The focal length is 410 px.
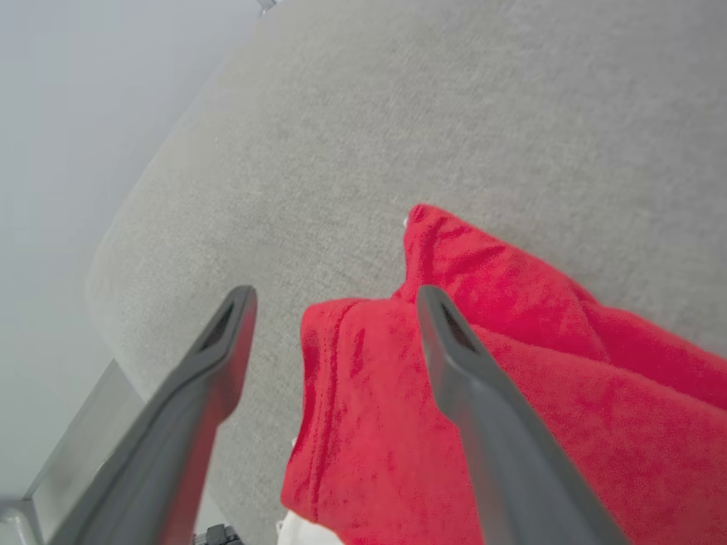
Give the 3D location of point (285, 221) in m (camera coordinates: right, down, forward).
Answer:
(-0.056, -0.037, 0.287)

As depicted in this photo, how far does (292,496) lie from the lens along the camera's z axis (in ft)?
0.568

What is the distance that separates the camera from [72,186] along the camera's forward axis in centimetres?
79.1

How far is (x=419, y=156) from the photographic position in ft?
0.813

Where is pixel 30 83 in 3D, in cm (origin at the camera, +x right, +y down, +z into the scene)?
(-61.1, -34.9, 68.3)

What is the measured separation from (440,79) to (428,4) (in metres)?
0.104

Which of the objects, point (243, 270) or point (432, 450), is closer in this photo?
point (432, 450)

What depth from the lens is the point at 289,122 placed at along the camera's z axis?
34.7 centimetres

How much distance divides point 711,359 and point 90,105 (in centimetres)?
96.5

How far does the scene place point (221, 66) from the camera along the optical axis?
21.27 inches

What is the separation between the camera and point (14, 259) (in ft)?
2.526

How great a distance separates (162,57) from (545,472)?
975mm

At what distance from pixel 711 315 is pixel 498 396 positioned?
11.6 centimetres

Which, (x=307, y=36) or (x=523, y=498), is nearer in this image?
(x=523, y=498)

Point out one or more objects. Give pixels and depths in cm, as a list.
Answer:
- red fabric (564, 394): 12.9 cm

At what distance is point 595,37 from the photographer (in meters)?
0.223

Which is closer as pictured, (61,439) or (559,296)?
(559,296)

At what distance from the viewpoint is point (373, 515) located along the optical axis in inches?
6.03
